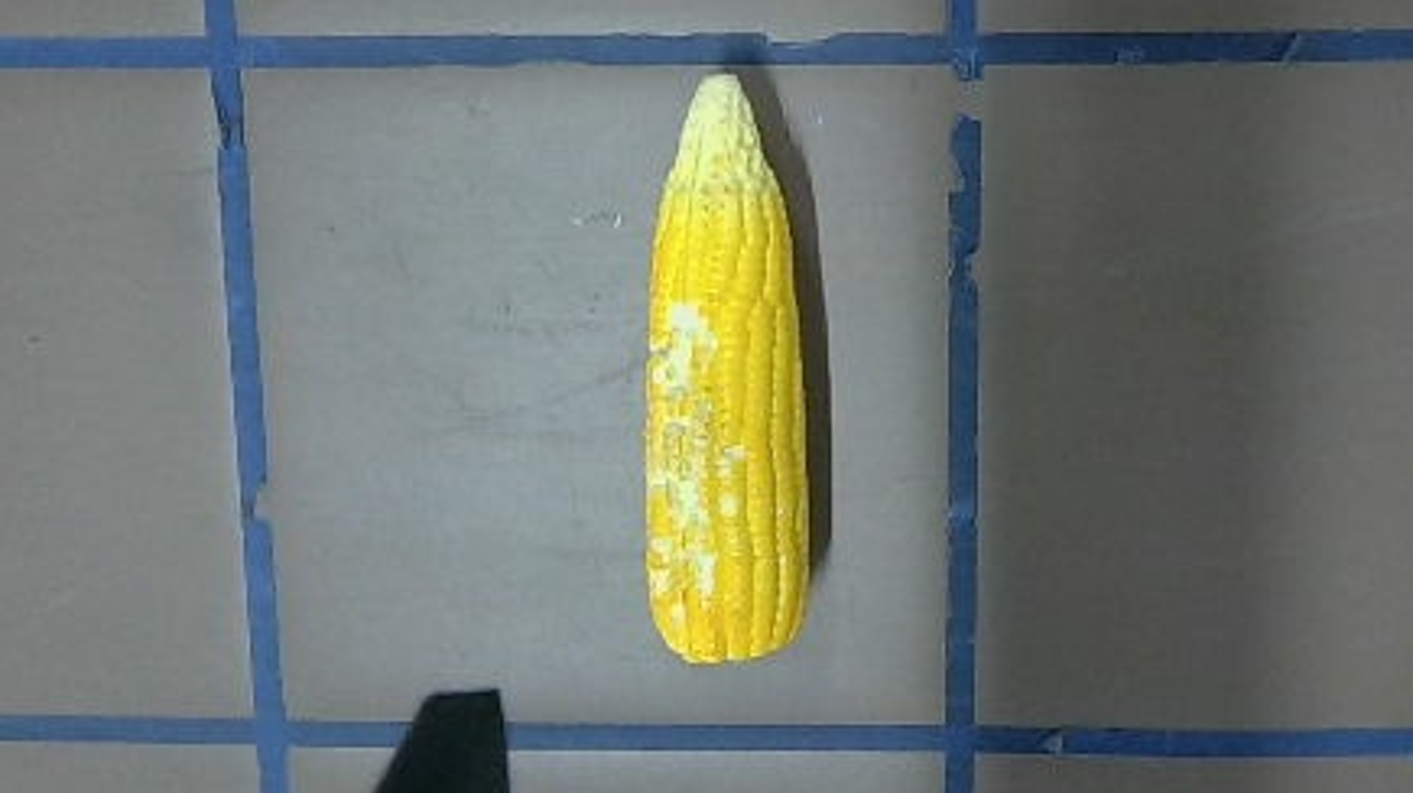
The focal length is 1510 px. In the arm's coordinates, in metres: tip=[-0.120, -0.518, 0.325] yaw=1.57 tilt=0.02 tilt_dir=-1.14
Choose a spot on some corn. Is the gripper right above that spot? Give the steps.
Corn: pixel (722, 313)
Spot straight below the gripper: (903, 233)
Gap right in the picture ≈ -0.055 m
Gap up in the picture ≈ -0.017 m
Picture right, in the arm's axes = (cos(yaw), sin(yaw)) = (cos(1.57), sin(1.57)) = (0.001, 1.000)
Picture up, in the arm's axes = (-sin(yaw), cos(yaw)) = (-1.000, 0.001)
Move = gap right × picture right + gap up × picture up = -0.055 × (0.001, 1.000) + (-0.017) × (-1.000, 0.001) = (0.017, -0.055) m
Goal = tip + move = (-0.120, -0.518) + (0.017, -0.055) = (-0.103, -0.573) m
Length of the move = √(0.017² + (-0.055)²) = 0.058 m
Lined up (within 0.02 m)? 0.058 ≥ 0.02, so no
